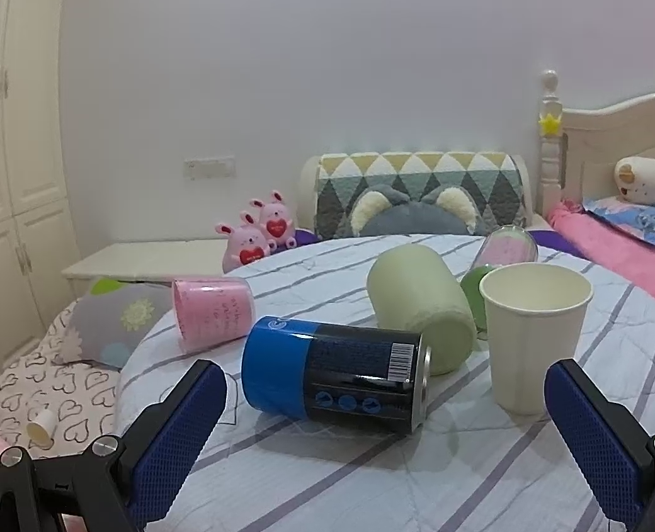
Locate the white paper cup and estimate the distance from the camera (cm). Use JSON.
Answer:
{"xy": [535, 338], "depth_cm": 19.1}

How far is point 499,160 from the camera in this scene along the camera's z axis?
112.5cm

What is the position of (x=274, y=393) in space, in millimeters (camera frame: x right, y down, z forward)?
(-33, 76, 224)

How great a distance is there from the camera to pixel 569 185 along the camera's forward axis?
114.9 centimetres

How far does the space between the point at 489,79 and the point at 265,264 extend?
1.059 metres

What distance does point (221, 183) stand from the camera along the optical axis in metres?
1.475

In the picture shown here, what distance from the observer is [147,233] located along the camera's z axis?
1638mm

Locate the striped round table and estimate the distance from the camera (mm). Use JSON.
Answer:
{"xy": [366, 517], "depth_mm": 167}

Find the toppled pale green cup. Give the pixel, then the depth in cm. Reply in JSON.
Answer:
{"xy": [423, 316], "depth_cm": 26.0}

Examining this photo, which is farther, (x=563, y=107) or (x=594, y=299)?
(x=563, y=107)

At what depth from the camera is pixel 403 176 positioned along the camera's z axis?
1.152m

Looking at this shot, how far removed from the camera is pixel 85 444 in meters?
0.733

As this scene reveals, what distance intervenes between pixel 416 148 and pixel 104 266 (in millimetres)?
1286

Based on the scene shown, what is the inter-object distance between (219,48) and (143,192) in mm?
698

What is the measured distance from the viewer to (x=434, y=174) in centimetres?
113.5

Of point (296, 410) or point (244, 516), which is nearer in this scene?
point (244, 516)

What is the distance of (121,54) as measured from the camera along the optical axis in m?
1.341

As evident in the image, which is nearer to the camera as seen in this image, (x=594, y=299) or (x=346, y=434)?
(x=346, y=434)

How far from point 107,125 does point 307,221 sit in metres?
1.100

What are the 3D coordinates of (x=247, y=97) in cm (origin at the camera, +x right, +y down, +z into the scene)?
(-31.2, -61.4, 132.2)
